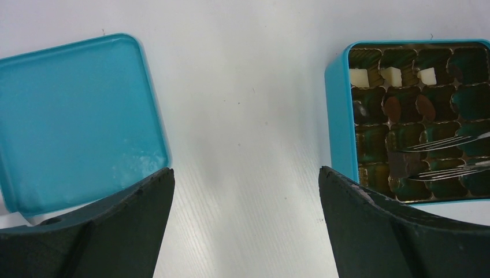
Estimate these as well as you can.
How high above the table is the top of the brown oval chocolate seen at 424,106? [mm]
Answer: ~32 millimetres
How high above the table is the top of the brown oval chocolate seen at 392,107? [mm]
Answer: ~28 millimetres
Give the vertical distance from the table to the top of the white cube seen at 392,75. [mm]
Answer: ~27 millimetres
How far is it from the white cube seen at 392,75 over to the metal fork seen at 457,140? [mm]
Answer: ~108 millimetres
